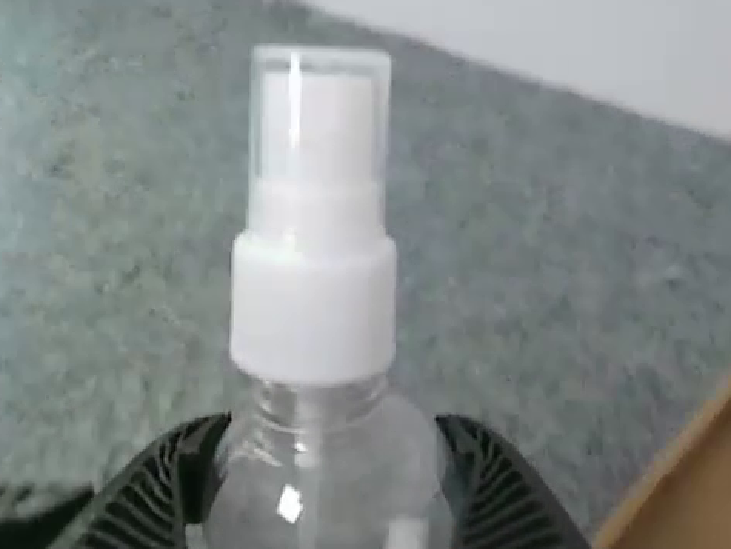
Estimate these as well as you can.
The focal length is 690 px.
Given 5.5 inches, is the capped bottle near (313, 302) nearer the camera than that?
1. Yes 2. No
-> 1
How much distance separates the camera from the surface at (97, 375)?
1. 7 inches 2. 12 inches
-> 2
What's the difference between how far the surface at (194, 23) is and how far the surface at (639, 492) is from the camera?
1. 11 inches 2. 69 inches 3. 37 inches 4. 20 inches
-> 1
